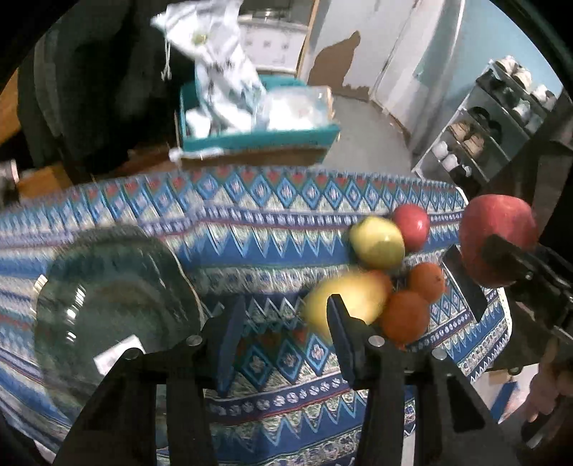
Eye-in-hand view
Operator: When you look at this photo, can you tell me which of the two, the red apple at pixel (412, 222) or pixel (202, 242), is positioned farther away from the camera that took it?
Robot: the red apple at pixel (412, 222)
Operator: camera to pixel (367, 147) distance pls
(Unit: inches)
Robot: 43.4 in
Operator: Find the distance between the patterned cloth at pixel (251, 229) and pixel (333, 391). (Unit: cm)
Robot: 20.6 cm
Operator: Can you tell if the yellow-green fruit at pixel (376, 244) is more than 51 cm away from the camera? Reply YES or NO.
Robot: NO
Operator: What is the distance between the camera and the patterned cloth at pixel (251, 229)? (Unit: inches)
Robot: 9.9 in
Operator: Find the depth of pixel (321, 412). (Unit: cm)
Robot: 17.7 cm
